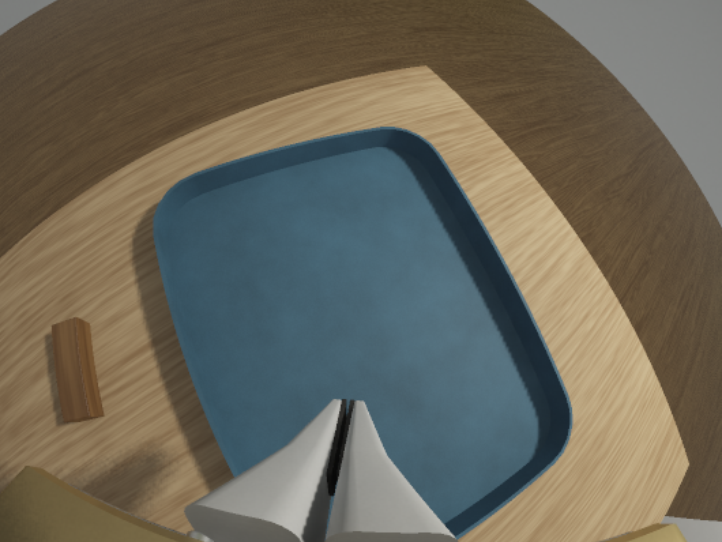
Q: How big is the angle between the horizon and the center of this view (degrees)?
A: 65 degrees.
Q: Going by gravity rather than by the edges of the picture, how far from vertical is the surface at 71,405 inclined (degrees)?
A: 90 degrees.
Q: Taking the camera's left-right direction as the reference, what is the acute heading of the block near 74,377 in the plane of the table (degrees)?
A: 71 degrees.
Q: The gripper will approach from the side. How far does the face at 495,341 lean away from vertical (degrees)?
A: 90 degrees.
